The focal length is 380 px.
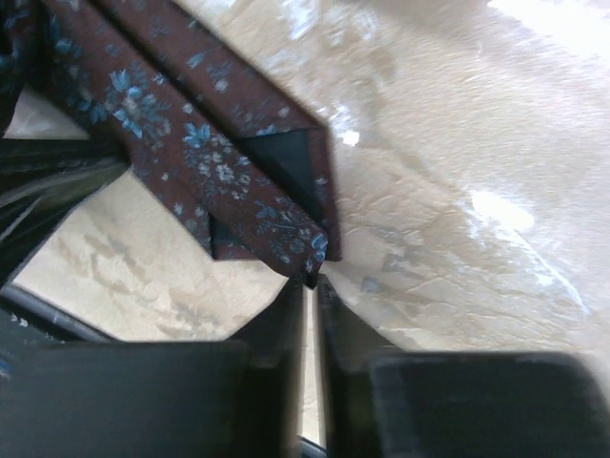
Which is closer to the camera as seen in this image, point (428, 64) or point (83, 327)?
point (428, 64)

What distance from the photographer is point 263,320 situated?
0.10 meters

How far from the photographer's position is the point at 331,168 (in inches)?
5.65

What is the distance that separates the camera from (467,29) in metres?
0.11

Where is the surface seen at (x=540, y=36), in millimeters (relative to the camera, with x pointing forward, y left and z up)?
(109, -67, 58)

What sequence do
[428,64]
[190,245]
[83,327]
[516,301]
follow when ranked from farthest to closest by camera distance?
[83,327] > [190,245] > [516,301] > [428,64]

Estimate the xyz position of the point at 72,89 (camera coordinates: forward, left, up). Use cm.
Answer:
(15.2, 9.8, 6.0)

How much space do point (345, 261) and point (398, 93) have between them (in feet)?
0.23

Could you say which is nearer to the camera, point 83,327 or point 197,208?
point 197,208

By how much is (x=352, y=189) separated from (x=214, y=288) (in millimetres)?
90

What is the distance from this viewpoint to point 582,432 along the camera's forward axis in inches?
1.17

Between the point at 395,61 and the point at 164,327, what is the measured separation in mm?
182

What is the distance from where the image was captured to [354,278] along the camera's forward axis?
0.16 m

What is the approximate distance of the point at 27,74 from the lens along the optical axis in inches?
5.89

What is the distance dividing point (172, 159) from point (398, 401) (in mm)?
141

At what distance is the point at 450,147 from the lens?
0.424 feet

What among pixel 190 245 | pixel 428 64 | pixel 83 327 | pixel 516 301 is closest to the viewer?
pixel 428 64

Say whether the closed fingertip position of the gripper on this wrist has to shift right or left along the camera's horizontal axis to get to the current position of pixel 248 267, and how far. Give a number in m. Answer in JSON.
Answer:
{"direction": "left", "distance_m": 0.029}

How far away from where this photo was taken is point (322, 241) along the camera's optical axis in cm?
14.8

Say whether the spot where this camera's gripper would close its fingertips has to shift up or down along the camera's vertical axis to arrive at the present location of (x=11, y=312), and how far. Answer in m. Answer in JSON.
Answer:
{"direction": "down", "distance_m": 0.034}

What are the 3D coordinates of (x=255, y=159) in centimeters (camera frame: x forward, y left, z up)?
(14.3, 2.2, 2.9)

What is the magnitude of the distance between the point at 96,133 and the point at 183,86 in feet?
0.17

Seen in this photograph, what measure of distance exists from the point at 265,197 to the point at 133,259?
3.81 inches

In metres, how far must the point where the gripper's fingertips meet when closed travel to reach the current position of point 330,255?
0.02

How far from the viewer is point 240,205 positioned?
0.15 m

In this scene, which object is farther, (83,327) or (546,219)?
(83,327)

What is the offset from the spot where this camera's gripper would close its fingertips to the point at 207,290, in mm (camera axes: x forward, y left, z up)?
(43, 53, -10)
